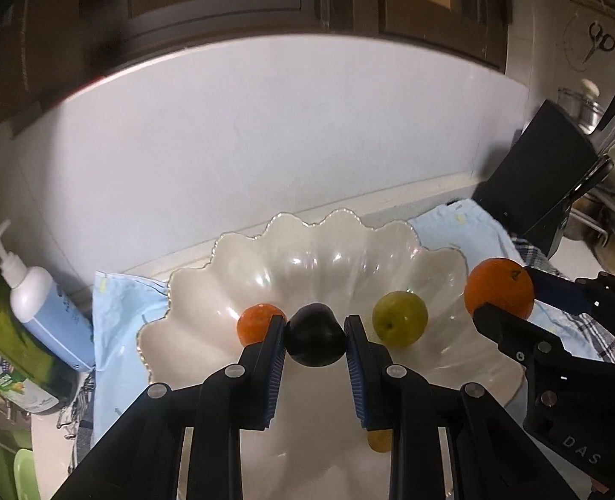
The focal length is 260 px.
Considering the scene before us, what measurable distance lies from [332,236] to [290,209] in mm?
56

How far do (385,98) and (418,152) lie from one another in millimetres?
97

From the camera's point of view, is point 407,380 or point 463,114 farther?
point 463,114

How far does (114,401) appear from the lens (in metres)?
0.173

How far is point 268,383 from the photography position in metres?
0.075

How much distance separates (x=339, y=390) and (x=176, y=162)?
0.236m

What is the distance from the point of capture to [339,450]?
0.149 metres

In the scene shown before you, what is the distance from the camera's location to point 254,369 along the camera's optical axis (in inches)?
3.21

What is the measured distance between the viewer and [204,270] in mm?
227

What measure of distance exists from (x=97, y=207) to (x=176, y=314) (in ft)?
0.410

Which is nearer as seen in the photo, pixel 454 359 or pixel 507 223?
pixel 454 359

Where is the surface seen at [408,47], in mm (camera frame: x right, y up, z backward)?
(107, 220, -205)

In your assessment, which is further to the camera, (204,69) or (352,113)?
(352,113)

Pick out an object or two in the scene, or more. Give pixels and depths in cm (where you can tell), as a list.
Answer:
- blue pump bottle [41, 306]
- green bottle [2, 333]
- green fruit [398, 317]: 19.4 cm
- black knife block [544, 170]
- small yellowish fruit [379, 440]: 13.9 cm
- dark plum [315, 340]: 10.4 cm

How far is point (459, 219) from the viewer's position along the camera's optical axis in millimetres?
322

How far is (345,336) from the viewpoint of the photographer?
111 millimetres

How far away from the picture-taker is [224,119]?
19.4cm

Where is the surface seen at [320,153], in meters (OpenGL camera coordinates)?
(0.013, 0.099, -0.254)
